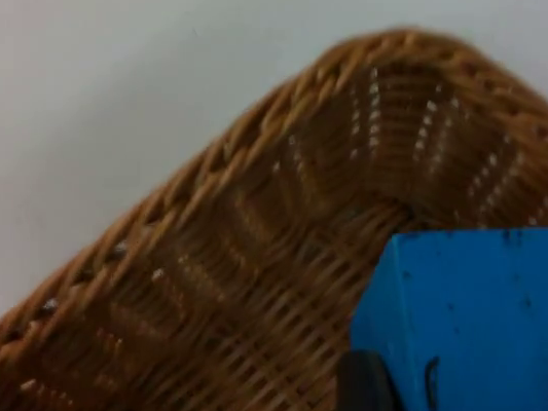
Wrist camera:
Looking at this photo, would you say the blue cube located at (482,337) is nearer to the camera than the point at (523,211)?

Yes.

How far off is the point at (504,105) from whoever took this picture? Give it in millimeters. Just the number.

188

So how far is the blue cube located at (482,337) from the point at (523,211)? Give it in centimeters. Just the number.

11.2

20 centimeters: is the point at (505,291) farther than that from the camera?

No.

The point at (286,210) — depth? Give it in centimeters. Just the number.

20.9

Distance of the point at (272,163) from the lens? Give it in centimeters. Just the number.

19.2

